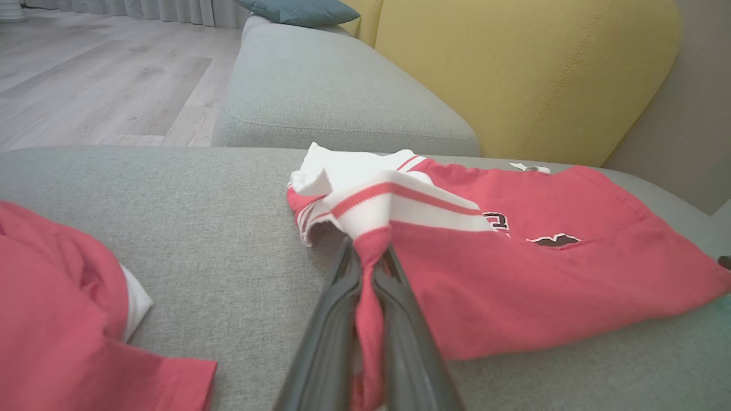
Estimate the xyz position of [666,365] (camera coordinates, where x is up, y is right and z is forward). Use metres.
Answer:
(-0.105, 0.213, 0.183)

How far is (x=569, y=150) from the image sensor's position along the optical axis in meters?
0.609

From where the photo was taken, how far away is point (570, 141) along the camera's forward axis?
59.1cm

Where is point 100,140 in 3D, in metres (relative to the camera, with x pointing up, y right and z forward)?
(0.260, -0.893, 0.900)

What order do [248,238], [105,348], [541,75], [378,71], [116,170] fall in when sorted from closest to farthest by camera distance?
1. [105,348]
2. [248,238]
3. [116,170]
4. [541,75]
5. [378,71]

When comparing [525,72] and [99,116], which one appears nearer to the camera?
[525,72]

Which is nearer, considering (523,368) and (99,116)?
(523,368)

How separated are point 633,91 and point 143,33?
302.3 cm

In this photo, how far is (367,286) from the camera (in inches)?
3.15

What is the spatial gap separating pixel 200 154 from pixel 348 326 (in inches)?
12.11

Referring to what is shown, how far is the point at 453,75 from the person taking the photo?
0.781m

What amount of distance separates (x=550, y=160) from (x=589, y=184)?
0.284 meters

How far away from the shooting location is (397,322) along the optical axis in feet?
0.227

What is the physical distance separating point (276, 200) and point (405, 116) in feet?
1.348

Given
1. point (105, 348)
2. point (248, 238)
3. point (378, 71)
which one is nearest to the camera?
point (105, 348)

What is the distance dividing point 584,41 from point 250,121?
1.972 feet

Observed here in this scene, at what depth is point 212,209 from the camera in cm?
22.4

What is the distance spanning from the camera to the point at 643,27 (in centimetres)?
46.2

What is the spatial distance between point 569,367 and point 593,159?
67.8 centimetres

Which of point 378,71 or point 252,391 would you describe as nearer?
point 252,391

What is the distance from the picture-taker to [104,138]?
0.912m

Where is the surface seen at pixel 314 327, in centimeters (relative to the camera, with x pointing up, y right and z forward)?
(-2.6, -1.2, 6.7)

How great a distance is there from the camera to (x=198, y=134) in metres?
1.054
